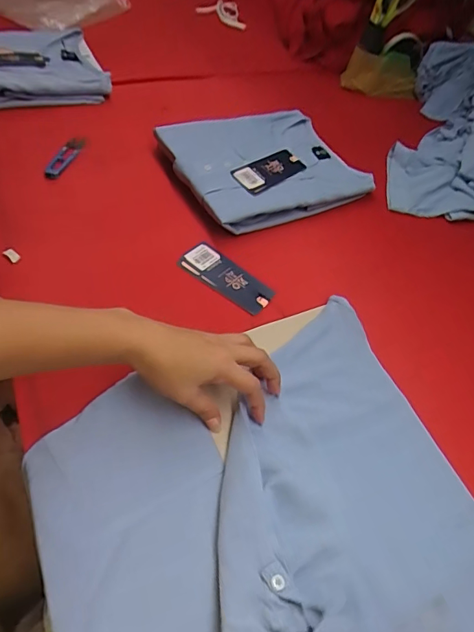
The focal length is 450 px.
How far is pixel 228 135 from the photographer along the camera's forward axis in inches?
25.26

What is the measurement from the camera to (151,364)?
379mm

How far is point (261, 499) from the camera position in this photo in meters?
0.39

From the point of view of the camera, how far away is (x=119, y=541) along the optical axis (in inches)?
14.27

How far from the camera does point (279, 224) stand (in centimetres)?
61.6

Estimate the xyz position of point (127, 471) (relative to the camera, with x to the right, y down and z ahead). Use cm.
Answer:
(-9.6, 13.6, 39.8)

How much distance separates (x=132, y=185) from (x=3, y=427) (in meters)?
0.39

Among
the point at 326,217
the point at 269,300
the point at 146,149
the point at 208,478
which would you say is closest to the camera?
the point at 208,478

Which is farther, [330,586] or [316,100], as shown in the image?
[316,100]

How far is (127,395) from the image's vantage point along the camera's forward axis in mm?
437

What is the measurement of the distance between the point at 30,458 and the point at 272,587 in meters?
0.23

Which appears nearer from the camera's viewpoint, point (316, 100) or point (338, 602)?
point (338, 602)

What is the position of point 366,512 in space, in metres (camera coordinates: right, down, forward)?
(0.114, 0.173, 0.400)

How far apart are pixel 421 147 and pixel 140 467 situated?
26.84 inches

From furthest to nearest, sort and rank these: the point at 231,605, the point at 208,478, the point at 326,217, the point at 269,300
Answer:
the point at 326,217 > the point at 269,300 > the point at 208,478 > the point at 231,605

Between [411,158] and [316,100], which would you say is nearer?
[411,158]

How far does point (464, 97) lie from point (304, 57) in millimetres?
324

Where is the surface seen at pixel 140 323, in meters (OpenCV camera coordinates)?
(-0.081, 0.006, 0.384)

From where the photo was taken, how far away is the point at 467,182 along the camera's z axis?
70.7cm

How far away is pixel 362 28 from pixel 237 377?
0.77 m

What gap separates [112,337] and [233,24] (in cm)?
92.8

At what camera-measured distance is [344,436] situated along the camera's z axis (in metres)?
0.44

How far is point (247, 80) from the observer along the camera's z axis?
836 millimetres
